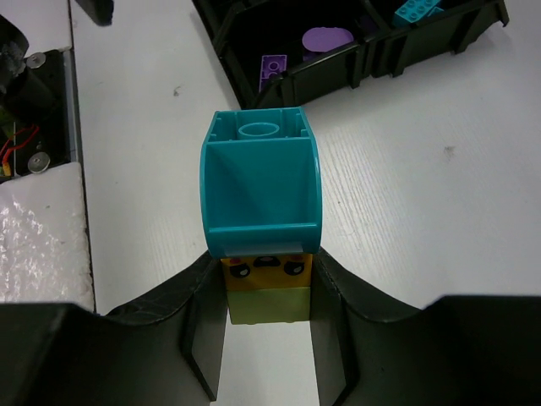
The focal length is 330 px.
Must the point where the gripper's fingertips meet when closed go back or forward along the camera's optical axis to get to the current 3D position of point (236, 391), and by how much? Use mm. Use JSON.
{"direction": "forward", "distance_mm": 175}

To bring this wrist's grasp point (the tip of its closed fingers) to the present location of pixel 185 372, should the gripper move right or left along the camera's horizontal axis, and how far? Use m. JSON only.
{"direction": "left", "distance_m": 0.018}

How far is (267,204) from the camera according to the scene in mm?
98

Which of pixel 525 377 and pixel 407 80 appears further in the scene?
pixel 407 80

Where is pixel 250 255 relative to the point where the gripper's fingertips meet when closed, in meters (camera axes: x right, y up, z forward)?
(-0.005, 0.005, -0.053)

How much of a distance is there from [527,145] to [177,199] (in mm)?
413

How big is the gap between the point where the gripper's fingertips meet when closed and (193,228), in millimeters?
252

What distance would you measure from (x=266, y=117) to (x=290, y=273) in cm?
5.9

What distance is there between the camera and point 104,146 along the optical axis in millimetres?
436

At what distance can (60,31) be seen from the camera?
0.52m

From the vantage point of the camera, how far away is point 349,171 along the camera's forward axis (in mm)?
391

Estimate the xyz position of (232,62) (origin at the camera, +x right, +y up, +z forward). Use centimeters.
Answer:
(-4.3, 17.1, 40.8)

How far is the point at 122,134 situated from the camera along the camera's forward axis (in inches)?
17.32

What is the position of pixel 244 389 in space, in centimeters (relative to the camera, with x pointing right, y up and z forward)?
(-2.2, -18.4, 32.4)

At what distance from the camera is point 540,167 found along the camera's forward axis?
371mm

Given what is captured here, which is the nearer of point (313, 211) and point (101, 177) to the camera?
point (313, 211)

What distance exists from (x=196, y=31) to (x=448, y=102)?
1.191 feet

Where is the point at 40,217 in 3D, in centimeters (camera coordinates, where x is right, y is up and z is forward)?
(-28.1, -2.0, 40.9)

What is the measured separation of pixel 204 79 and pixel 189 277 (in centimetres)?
41.0

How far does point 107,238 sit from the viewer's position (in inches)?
15.43

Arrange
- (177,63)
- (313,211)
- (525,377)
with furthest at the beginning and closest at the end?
(177,63) → (313,211) → (525,377)

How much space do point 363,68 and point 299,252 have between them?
357 mm

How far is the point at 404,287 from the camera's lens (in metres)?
0.34

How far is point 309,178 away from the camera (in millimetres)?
96

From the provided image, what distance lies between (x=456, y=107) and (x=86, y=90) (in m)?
0.50

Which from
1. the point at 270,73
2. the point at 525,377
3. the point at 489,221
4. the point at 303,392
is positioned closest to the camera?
the point at 525,377

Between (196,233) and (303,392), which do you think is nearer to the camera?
(303,392)
